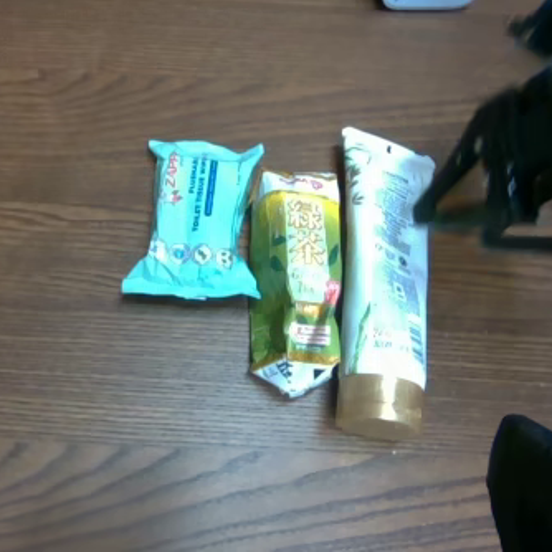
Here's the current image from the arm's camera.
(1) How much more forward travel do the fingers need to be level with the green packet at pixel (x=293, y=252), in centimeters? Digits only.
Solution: 22.1
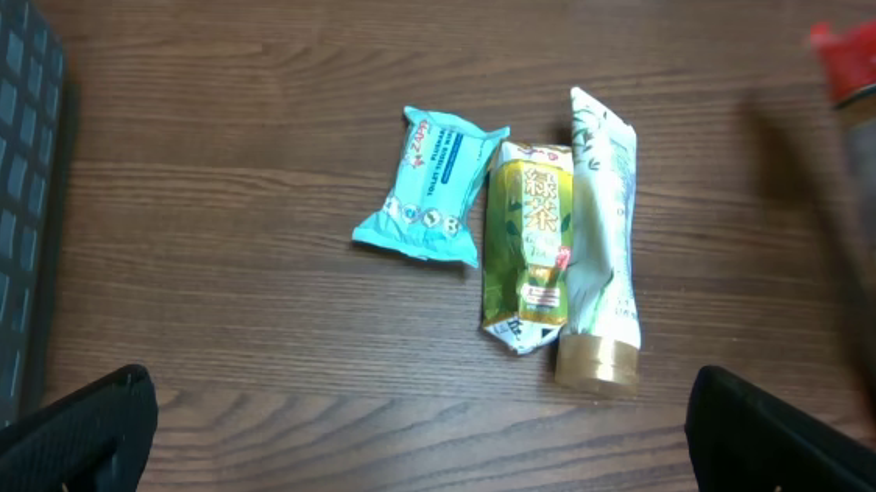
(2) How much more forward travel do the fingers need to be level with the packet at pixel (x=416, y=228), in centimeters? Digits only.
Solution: 23.4
